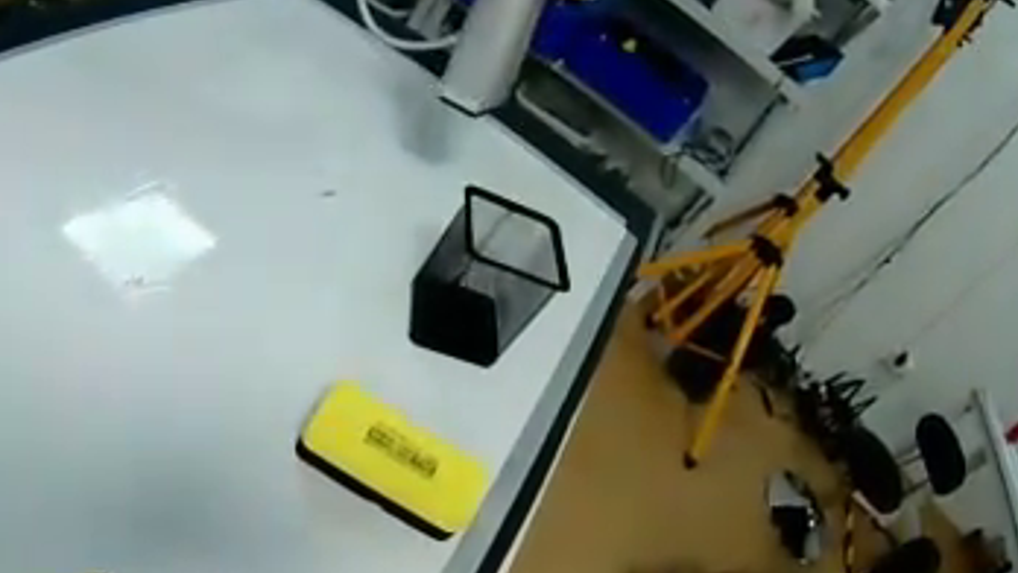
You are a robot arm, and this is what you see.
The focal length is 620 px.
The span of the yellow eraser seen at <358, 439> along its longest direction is 111 mm.
